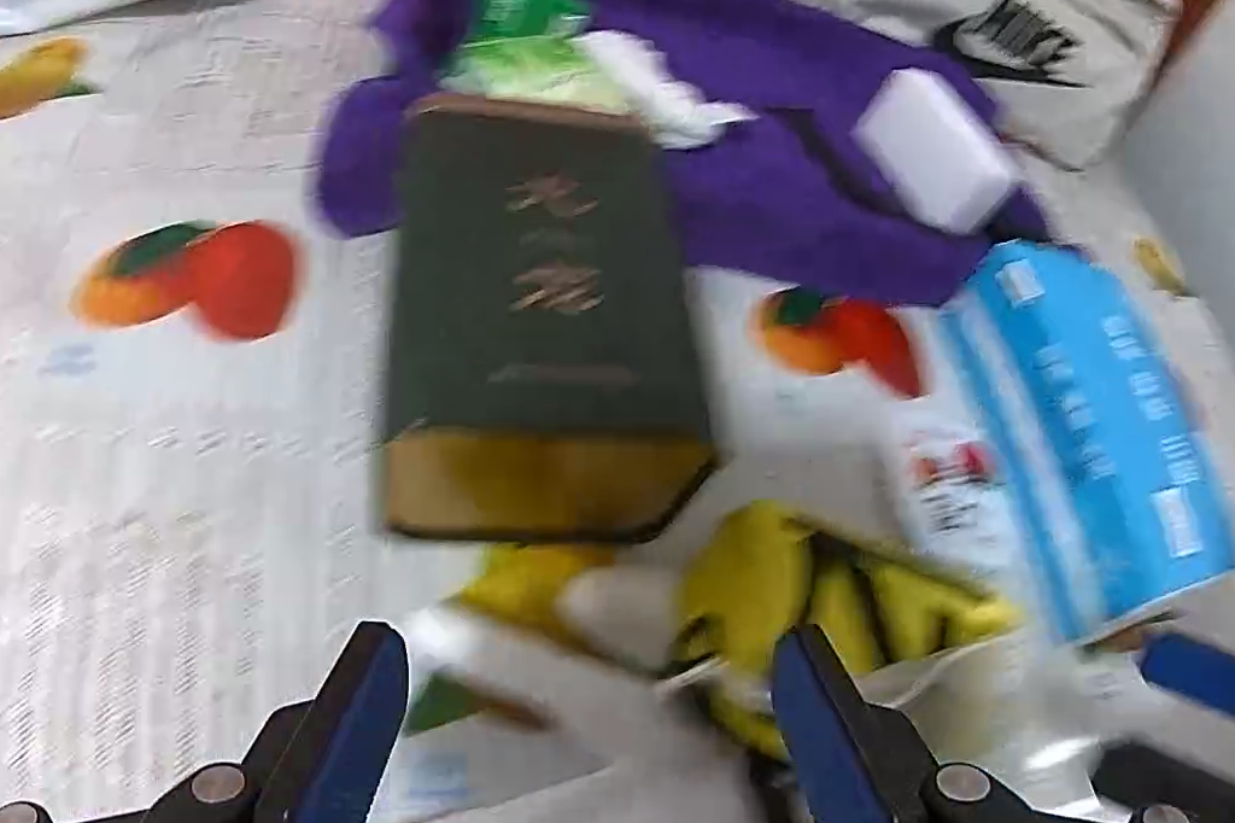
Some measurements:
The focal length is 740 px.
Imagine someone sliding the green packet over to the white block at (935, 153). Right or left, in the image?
Right.
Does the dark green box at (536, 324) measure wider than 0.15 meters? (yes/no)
No.
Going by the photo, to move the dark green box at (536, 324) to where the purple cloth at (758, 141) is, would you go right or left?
Right.
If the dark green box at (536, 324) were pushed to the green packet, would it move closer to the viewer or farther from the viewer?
Farther.
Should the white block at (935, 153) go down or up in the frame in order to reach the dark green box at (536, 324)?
Down.
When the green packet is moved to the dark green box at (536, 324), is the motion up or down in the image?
Down.
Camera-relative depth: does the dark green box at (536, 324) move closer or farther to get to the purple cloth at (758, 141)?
Farther.
